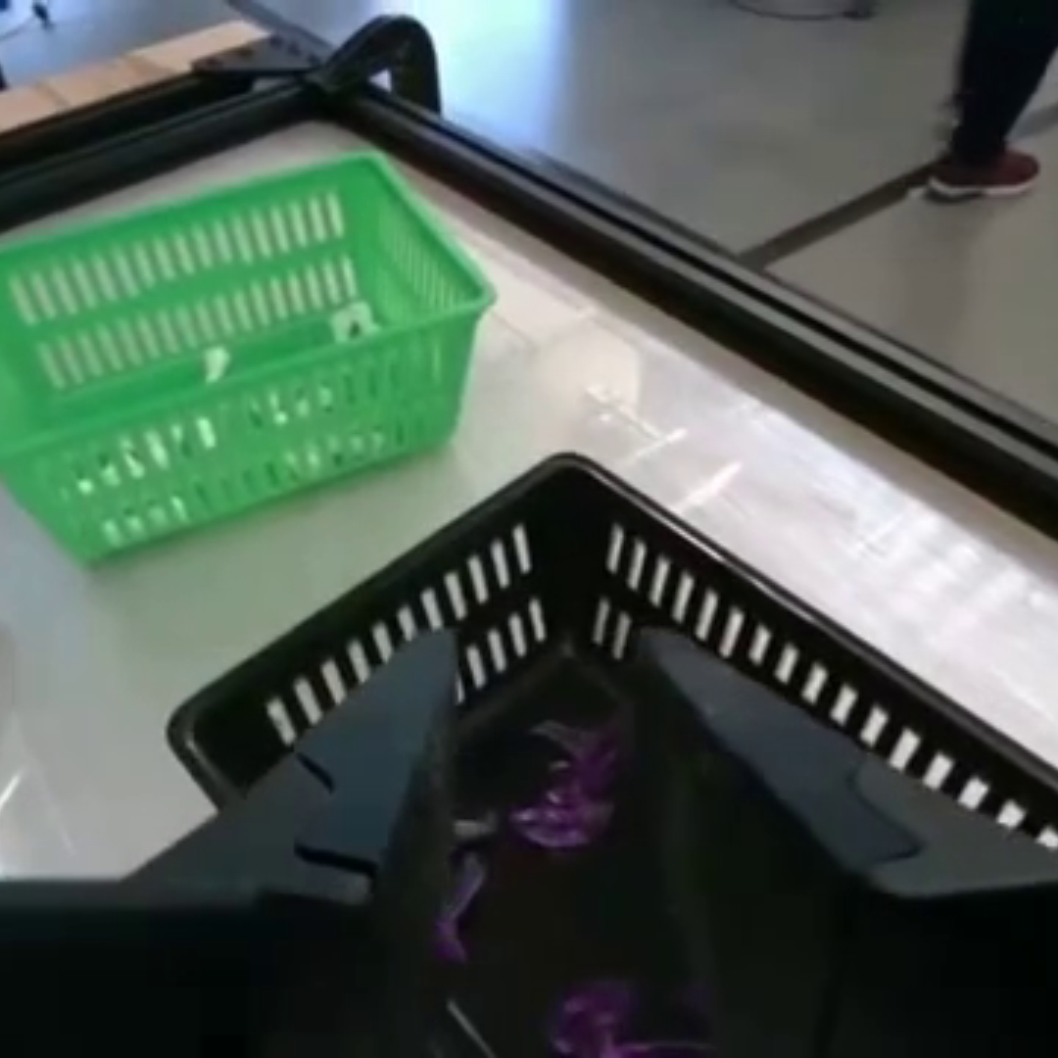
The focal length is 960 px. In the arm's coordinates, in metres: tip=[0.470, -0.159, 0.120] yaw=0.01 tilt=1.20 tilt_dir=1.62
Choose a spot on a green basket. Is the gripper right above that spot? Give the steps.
Green basket: at (210, 348)
Where the gripper would land: (584, 1051)
Gap right in the picture: about -0.120 m
Gap up in the picture: about 0.236 m
Picture right, in the arm's axes = (cos(yaw), sin(yaw)) = (cos(0.01), sin(0.01)) = (1.000, 0.010)
Picture up, in the arm's axes = (-sin(yaw), cos(yaw)) = (-0.010, 1.000)
Move = gap right * picture right + gap up * picture up = -0.120 * (1.000, 0.010) + 0.236 * (-0.010, 1.000) = (-0.122, 0.235) m
New position = tip + move = (0.470, -0.159) + (-0.122, 0.235) = (0.348, 0.076) m
Length of the move = sqrt((-0.122)^2 + 0.235^2) = 0.265 m
Lined up (within 0.02 m)? 0.265 >= 0.02, so no
